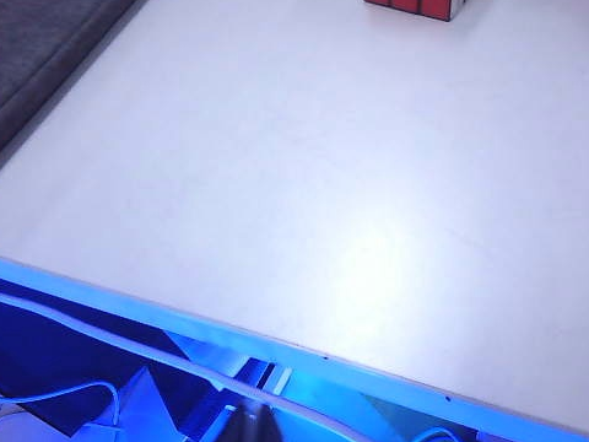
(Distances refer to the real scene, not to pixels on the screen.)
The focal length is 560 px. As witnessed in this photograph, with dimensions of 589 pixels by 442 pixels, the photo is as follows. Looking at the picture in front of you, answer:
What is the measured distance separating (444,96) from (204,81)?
0.443 feet

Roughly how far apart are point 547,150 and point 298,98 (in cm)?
12.7

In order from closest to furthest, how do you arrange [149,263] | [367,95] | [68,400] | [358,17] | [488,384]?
[488,384] < [149,263] < [367,95] < [358,17] < [68,400]

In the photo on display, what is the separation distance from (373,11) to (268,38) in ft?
0.219

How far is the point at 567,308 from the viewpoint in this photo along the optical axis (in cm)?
20.7

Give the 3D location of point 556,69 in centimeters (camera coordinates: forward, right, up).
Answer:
(28.2, 13.4, 7.8)

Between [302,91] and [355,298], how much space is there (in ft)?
0.427

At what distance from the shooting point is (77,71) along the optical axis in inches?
13.34

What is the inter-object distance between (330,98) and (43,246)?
159 mm

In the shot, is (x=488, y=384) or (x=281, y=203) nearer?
(x=488, y=384)

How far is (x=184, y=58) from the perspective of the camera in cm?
33.5

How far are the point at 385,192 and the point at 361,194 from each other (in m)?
0.011

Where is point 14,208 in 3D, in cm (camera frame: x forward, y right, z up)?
(28.0, -13.9, 0.7)

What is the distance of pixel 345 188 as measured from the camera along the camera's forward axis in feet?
0.842

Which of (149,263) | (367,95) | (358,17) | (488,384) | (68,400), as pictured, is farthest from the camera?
(68,400)

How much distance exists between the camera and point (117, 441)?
1043mm

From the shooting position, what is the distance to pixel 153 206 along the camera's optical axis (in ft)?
0.877

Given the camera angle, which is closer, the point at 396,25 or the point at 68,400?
the point at 396,25

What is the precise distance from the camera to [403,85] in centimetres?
29.2

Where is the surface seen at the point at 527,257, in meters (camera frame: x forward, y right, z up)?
(0.221, 0.092, -0.014)

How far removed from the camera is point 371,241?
0.777ft

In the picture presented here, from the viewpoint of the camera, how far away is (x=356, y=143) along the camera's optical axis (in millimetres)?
273
